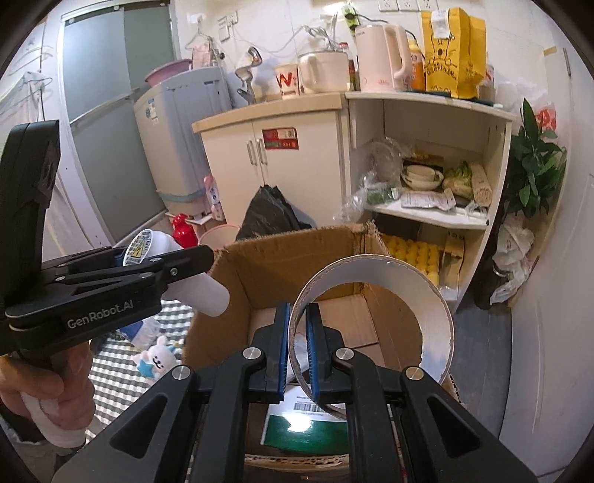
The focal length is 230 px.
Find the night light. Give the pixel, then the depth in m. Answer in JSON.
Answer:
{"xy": [193, 294], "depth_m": 0.147}

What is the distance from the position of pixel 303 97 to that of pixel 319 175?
0.261 m

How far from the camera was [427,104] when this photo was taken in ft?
2.211

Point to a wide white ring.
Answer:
(375, 323)

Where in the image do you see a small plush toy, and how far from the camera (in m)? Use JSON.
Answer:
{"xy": [155, 359], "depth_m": 0.246}

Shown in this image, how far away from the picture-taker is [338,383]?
0.069 metres

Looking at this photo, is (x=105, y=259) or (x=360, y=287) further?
(x=360, y=287)

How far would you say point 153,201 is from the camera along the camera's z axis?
1.315 meters

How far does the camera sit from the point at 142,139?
1.049 meters

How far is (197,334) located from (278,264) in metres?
0.166

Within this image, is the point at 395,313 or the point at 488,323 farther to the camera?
the point at 488,323

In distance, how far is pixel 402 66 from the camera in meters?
0.437

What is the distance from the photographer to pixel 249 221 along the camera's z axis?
87.6cm

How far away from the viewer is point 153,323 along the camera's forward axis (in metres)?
0.307

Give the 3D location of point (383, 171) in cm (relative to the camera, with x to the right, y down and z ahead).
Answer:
(29.2, -26.2, 70.3)

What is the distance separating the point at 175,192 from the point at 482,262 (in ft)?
5.148

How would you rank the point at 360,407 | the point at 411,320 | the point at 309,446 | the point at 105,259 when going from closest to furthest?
the point at 360,407 < the point at 105,259 < the point at 309,446 < the point at 411,320

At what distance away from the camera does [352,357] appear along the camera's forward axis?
77mm

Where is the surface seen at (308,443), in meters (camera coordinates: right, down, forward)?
(0.011, 0.183, 0.159)

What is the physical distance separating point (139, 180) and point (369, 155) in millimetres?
1359
